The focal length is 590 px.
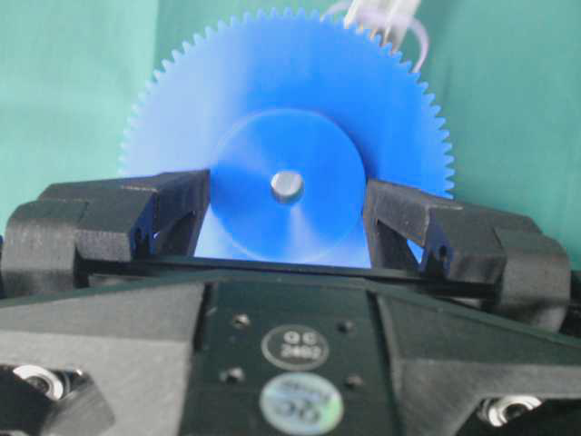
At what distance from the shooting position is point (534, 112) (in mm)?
327

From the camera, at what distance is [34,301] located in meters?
0.093

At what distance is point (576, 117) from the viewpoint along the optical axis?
0.329m

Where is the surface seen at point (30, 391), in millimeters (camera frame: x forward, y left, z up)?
(99, 43, -28)

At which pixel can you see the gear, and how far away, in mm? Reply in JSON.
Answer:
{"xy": [290, 159], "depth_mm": 178}

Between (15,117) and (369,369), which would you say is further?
(15,117)

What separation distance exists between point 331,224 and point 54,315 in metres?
0.106

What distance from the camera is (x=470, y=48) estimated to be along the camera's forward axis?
31.9 centimetres

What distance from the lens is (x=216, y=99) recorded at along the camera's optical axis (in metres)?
0.176

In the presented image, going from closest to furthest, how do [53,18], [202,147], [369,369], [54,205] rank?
[369,369], [54,205], [202,147], [53,18]

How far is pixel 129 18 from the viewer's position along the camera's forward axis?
1.010ft

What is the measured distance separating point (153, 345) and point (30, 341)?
18 millimetres

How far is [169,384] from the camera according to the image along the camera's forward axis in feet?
0.272

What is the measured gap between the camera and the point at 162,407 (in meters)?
0.083

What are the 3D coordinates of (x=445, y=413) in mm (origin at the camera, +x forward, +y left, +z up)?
(84, -23, -27)

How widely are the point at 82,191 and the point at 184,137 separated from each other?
5.5 centimetres

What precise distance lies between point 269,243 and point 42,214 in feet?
0.259
